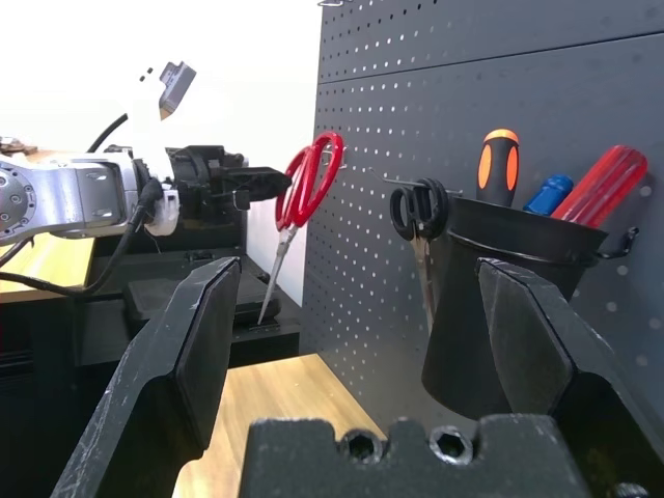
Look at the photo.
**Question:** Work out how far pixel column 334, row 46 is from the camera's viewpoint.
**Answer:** Close to 567mm.

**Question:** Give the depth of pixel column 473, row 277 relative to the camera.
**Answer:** 219mm from the camera.

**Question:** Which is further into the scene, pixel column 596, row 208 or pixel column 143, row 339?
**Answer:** That's pixel column 596, row 208.

